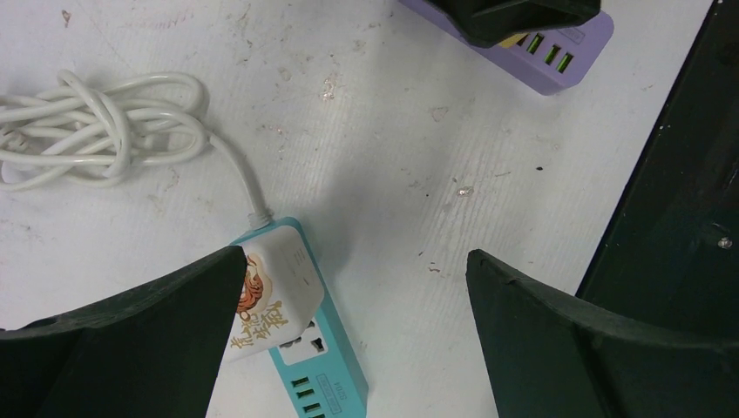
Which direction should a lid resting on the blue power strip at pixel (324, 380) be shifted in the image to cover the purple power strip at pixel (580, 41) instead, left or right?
right
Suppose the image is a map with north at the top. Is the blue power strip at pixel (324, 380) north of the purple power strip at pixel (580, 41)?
no
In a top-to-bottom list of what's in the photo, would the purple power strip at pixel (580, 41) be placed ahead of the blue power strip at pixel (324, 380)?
yes
